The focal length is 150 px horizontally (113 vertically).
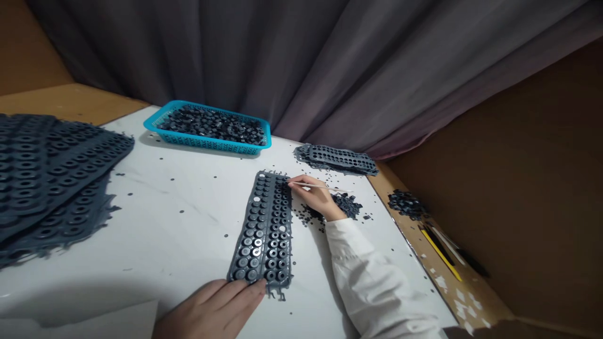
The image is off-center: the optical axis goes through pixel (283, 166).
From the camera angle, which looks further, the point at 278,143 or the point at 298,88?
the point at 278,143

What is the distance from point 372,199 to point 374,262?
0.944ft

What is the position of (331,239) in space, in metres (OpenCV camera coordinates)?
(0.090, 0.181, 0.276)

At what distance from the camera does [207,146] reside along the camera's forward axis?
1.246ft

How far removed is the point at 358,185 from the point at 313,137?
284 mm

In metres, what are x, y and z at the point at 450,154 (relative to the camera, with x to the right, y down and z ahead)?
(0.683, -0.063, 0.600)

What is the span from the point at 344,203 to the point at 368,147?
0.383 m

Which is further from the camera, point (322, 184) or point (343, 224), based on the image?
point (322, 184)

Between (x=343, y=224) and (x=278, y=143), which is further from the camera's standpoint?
(x=278, y=143)

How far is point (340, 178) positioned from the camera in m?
0.499

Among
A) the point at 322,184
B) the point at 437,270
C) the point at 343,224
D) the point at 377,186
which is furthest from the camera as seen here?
the point at 377,186

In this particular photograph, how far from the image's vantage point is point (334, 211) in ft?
0.941

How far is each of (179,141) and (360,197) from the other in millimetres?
539

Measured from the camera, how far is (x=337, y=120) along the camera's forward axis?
506mm

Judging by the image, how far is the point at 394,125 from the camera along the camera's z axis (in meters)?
0.525

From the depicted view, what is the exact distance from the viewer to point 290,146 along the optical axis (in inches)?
21.35

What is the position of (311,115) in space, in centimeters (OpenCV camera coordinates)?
(9.0, -21.7, 47.2)

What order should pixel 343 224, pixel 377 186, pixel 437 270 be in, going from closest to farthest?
pixel 343 224, pixel 437 270, pixel 377 186

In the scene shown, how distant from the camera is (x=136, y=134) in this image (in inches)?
13.54

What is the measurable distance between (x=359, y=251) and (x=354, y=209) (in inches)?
6.79

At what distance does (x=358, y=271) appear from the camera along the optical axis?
230 millimetres

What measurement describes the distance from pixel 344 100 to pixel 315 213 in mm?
430

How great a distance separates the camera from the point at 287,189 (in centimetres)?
36.6
